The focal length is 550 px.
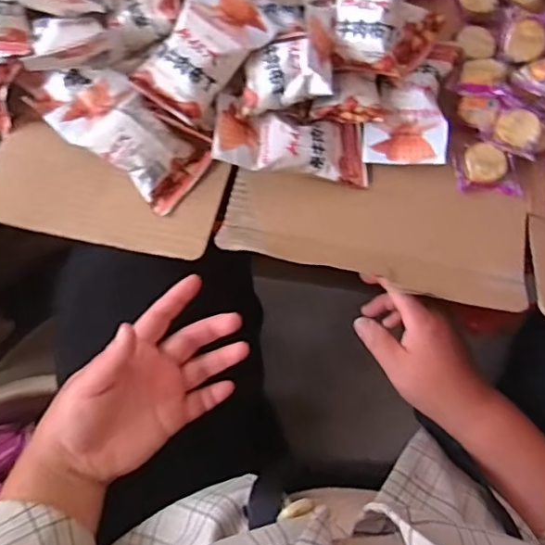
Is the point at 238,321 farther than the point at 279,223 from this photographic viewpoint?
No

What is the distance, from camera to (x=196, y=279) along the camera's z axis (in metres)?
0.479

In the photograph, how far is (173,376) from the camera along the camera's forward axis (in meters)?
0.470

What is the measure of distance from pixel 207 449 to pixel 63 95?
1.232ft

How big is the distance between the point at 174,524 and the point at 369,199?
0.307m

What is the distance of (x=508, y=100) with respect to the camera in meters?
0.495

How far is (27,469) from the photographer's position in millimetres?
439

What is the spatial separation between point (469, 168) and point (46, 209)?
15.39 inches

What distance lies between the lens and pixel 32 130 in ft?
1.769

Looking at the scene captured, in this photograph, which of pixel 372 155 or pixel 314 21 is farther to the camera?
pixel 372 155

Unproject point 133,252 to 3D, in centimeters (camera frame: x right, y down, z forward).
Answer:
(-11.9, -2.1, 49.6)

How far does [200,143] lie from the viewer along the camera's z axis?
50.9cm

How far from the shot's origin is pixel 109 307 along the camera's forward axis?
0.502 metres

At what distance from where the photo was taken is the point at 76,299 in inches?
20.19

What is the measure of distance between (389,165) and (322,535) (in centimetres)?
32.3

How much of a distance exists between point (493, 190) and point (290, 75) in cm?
22.0

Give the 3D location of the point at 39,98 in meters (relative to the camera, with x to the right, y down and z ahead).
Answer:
(-0.222, -0.171, 0.534)

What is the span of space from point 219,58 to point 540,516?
1.472 ft

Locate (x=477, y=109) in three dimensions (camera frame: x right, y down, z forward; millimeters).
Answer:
(201, -160, 499)

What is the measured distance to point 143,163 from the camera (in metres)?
0.488
